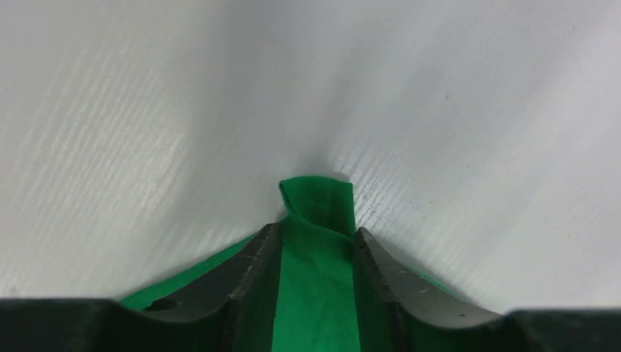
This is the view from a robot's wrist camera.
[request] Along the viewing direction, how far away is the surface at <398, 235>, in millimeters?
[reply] The surface at <398, 235> sits about 164 mm away.
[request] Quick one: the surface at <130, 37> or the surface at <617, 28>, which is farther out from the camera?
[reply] The surface at <617, 28> is further.
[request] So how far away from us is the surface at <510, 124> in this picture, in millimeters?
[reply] I'd say 154 mm.
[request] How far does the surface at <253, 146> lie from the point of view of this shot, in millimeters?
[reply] Estimated at 142 mm.
